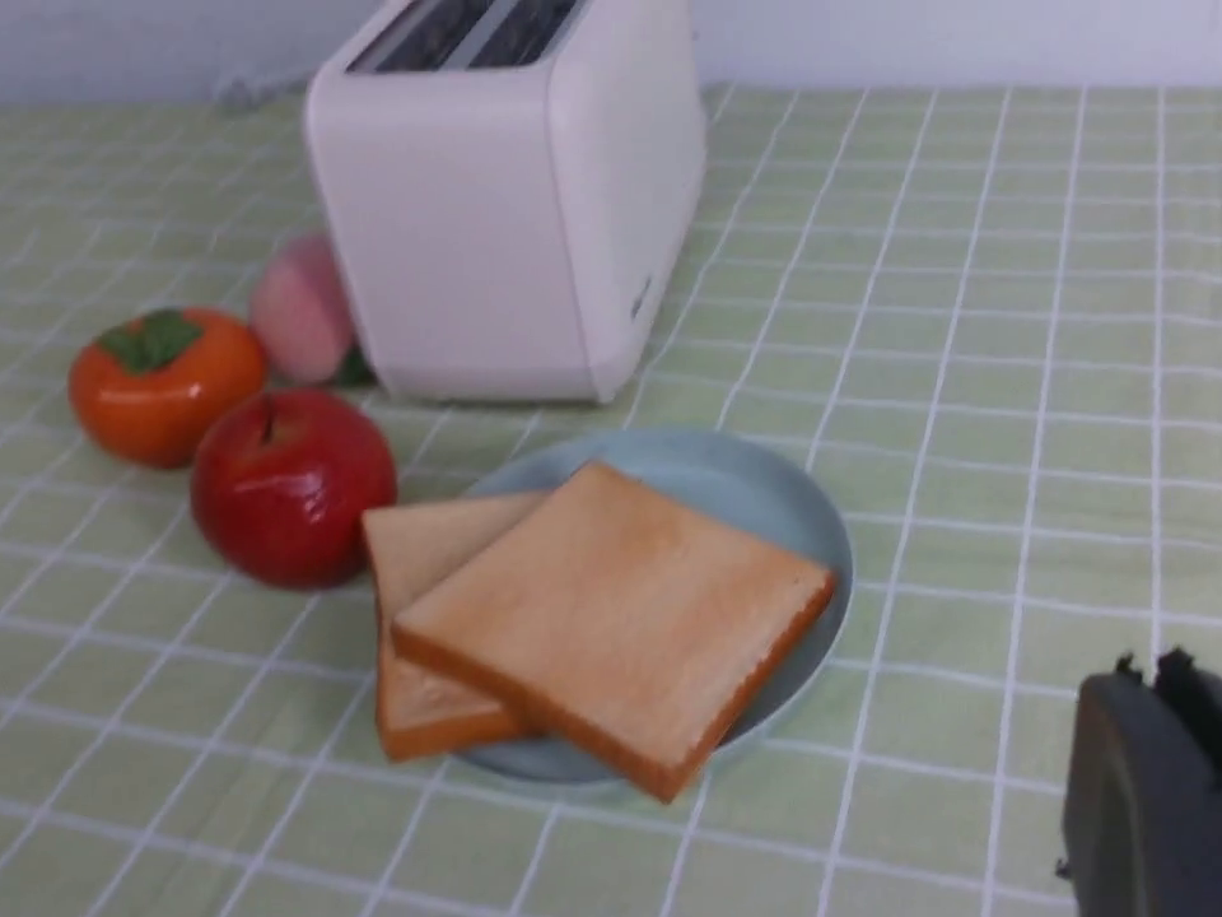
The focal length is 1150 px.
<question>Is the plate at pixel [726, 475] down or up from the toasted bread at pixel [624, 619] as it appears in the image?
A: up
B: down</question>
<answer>A</answer>
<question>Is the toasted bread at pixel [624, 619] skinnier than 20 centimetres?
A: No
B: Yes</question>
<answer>B</answer>
